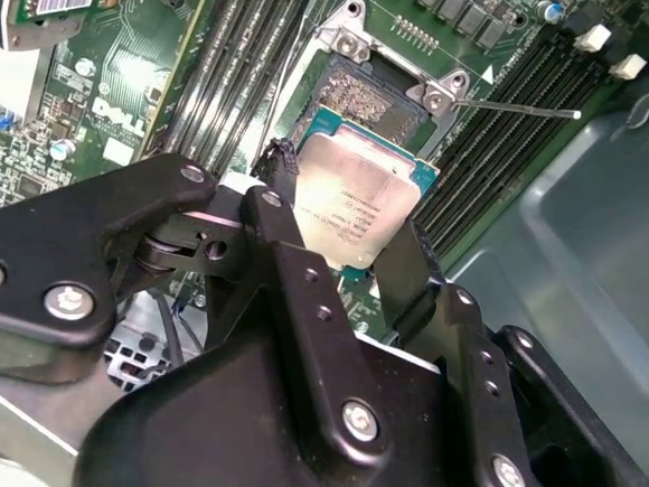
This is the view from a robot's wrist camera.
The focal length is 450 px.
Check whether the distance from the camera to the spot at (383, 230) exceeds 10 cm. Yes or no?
Yes.
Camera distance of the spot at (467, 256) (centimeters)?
It's 24.4 cm away.
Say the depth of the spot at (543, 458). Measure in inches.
Estimated at 3.9 in.
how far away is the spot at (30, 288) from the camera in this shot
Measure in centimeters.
The depth is 6.1 cm.
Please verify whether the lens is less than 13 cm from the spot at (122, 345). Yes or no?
No.
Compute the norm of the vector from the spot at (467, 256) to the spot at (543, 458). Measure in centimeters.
15.4 cm or so.
